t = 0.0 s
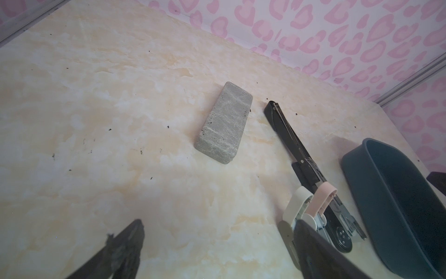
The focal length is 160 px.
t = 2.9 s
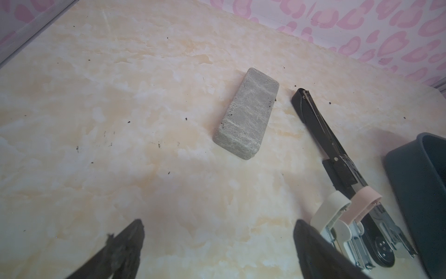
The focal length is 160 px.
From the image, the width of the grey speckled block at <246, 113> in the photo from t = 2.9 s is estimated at 2.5 inches.
